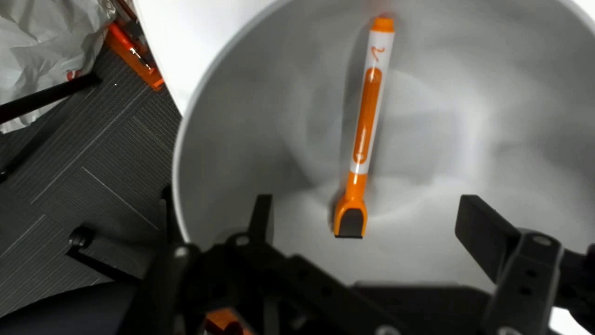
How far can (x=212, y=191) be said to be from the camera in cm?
13.9

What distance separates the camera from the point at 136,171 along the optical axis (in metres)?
1.019

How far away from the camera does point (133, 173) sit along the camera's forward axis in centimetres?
102.2

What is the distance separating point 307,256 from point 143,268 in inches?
46.05

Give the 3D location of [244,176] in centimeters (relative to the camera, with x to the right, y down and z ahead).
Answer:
(-2.6, 0.4, 15.6)

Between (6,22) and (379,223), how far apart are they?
74.7 centimetres

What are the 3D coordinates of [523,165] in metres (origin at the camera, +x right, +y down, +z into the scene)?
(0.109, -0.001, 0.166)

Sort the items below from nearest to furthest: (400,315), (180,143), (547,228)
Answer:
1. (400,315)
2. (180,143)
3. (547,228)

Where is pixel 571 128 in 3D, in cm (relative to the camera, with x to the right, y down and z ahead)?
(11.1, -1.6, 13.9)

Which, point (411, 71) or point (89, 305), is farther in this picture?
point (89, 305)

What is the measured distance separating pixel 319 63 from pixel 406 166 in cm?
7.7

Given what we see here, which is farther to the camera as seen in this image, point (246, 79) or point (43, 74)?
point (43, 74)

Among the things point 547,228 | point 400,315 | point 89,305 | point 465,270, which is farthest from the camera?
point 89,305

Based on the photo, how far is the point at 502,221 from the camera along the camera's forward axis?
12.9 cm

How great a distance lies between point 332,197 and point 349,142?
0.112 ft

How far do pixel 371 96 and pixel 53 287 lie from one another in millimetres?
1488

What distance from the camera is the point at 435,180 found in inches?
7.57

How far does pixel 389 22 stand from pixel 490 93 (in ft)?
0.207

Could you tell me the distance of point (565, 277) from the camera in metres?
0.111

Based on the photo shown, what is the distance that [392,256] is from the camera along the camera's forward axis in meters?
0.196

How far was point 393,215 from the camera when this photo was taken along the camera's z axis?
20.2cm

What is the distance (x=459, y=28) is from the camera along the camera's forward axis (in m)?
0.142

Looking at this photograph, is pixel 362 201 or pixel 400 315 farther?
pixel 362 201
